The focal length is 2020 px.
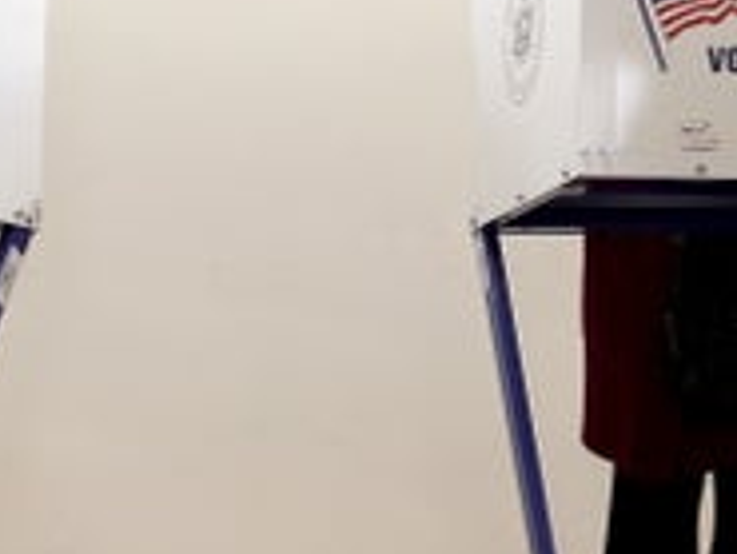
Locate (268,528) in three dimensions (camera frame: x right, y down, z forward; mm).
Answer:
(-164, 425, 3518)

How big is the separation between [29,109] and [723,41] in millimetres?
979

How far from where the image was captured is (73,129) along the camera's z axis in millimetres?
3560

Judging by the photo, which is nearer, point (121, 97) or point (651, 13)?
point (651, 13)

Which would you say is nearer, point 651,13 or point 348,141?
point 651,13

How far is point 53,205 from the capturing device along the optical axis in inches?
140

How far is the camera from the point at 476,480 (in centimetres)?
347

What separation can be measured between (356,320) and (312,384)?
5.2 inches

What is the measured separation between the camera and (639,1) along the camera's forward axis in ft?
6.70

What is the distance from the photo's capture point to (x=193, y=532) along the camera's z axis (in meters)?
3.53

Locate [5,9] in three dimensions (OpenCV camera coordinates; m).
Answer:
(-0.44, -0.33, 2.56)

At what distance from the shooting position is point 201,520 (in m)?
3.53

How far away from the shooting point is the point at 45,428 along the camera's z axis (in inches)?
140

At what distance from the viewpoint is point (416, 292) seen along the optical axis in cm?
349

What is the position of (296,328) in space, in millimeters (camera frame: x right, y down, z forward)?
(-119, 87, 3514)

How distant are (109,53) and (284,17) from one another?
304 millimetres

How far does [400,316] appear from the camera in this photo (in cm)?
349

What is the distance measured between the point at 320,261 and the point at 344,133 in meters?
0.22

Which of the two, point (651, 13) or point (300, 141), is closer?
point (651, 13)

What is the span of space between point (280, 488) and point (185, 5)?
0.84 metres

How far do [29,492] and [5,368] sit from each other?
0.70 feet
